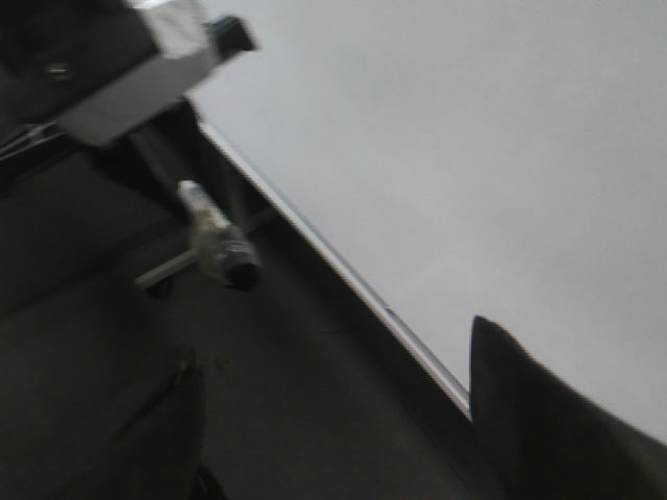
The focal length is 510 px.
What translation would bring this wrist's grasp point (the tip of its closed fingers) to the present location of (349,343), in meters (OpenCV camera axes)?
(0.042, 0.210, 1.065)

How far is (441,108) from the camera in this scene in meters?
0.414

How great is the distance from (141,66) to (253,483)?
0.964 metres

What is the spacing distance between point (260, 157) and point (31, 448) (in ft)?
2.784

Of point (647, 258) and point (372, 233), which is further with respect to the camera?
point (372, 233)

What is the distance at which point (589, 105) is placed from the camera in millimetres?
341

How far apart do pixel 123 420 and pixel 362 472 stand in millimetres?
1031

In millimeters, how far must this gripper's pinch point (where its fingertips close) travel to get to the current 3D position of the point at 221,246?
137

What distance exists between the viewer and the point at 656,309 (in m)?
0.327

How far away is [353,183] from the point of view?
1.595 feet

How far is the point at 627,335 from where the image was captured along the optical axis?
34.1cm

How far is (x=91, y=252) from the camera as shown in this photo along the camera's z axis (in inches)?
49.31

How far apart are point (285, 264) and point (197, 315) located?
246 mm

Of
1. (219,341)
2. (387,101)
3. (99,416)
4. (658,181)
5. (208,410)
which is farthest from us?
(219,341)

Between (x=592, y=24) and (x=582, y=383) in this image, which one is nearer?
(x=592, y=24)

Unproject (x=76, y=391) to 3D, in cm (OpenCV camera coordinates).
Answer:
(-54.0, 32.6, 110.3)

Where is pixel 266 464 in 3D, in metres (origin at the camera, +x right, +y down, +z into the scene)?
(-0.126, 0.446, 1.020)

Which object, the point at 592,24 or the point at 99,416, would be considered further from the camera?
the point at 592,24

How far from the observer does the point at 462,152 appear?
40.7 centimetres

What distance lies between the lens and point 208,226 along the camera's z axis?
259 millimetres

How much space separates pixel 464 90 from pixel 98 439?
380 millimetres

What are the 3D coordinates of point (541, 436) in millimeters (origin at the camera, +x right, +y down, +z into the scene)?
(33, 31, 81)

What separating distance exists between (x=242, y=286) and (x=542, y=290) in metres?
0.241

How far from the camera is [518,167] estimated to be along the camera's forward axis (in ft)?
1.238

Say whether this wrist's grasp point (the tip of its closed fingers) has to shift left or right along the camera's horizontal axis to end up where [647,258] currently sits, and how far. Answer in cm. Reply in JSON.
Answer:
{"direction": "right", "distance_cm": 19.8}

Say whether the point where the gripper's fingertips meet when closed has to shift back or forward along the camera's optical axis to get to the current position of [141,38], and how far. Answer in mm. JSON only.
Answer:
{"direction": "forward", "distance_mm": 82}

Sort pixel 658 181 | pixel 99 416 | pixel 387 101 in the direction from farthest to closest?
pixel 387 101
pixel 658 181
pixel 99 416
